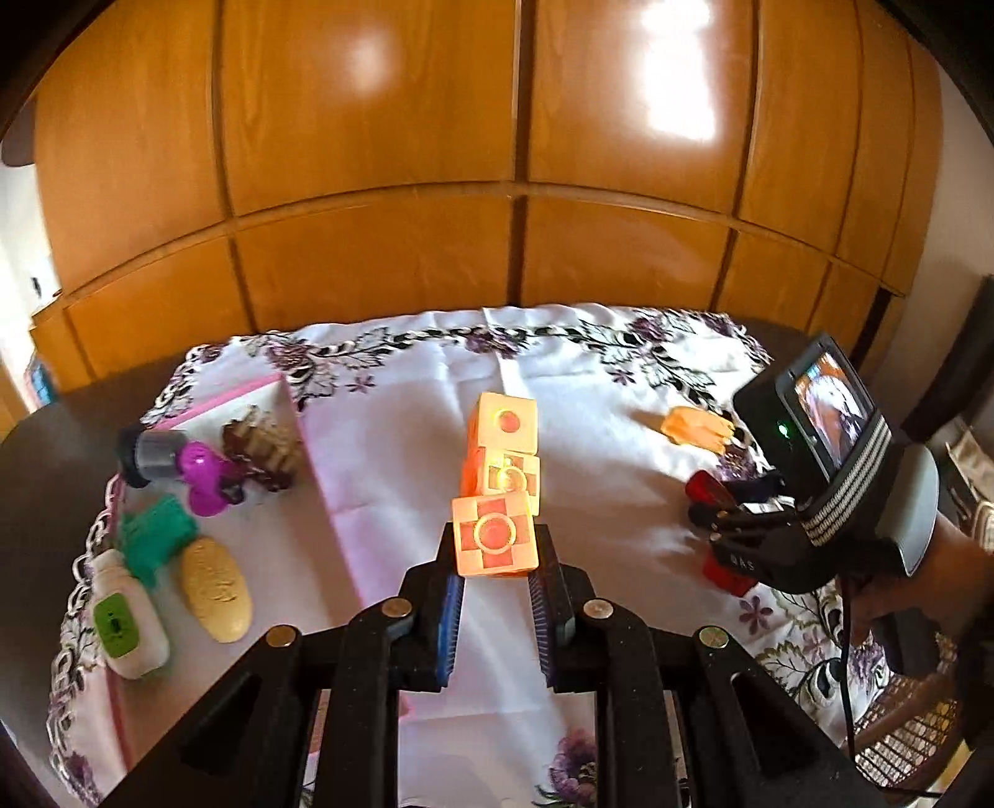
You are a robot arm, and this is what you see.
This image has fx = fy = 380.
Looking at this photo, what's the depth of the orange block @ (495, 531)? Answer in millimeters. Approximately 94 millimeters
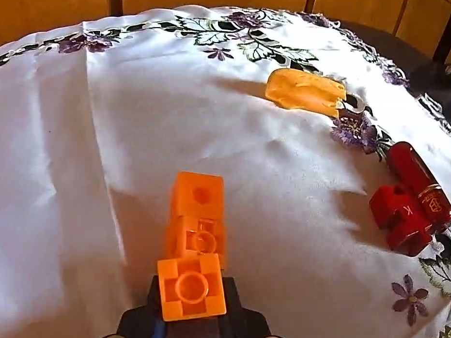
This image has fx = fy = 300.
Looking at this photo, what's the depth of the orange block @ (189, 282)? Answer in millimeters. Approximately 93 millimeters
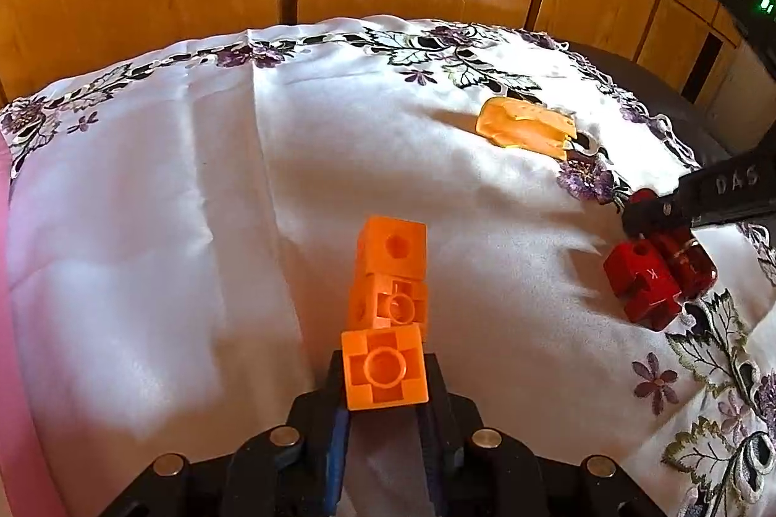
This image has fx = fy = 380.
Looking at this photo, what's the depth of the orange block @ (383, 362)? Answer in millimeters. Approximately 93 millimeters
